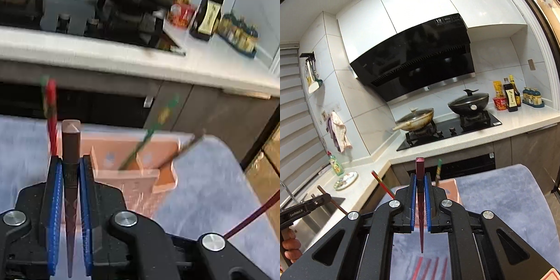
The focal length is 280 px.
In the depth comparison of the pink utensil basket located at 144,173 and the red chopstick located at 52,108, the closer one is the red chopstick.
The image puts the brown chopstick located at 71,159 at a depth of twelve centimetres.
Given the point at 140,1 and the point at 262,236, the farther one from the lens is the point at 140,1.
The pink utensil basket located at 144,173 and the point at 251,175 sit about one hundred forty-two centimetres from each other.
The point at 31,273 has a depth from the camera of seven centimetres.
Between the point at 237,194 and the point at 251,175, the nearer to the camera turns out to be the point at 237,194.
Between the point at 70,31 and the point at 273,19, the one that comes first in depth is the point at 70,31.
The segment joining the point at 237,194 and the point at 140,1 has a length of sixty-six centimetres.
